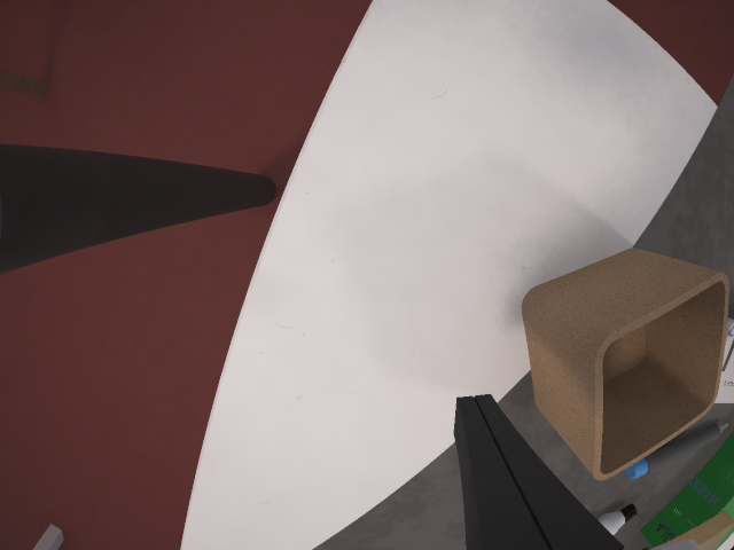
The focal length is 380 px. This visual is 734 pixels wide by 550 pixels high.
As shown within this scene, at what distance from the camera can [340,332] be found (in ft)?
0.600

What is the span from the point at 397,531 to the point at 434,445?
82mm

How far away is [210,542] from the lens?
21.6 cm

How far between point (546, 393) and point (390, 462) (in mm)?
98

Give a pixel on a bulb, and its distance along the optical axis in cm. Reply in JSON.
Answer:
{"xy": [618, 518], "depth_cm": 22.1}

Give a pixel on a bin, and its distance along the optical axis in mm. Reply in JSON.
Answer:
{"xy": [638, 366], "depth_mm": 196}

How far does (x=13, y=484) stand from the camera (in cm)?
126.6

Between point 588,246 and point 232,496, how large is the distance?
265mm

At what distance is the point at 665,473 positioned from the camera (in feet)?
0.770

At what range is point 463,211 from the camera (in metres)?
0.173

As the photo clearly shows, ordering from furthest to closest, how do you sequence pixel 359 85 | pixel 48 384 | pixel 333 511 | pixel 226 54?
pixel 48 384 → pixel 226 54 → pixel 333 511 → pixel 359 85

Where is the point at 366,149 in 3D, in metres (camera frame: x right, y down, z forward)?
(0.000, -0.057, 0.164)

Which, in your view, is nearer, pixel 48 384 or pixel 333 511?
pixel 333 511

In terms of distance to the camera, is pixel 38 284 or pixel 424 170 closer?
pixel 424 170

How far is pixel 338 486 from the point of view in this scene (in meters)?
0.206

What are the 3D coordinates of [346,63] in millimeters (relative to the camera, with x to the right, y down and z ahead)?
(-9, -98, 154)

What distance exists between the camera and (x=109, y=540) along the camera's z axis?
1.355 m

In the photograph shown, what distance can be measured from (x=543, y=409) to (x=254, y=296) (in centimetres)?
16.9

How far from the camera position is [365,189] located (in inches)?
6.62

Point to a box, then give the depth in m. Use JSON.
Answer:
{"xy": [697, 500], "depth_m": 0.223}

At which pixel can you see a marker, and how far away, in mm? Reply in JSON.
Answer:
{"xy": [674, 450], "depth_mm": 212}
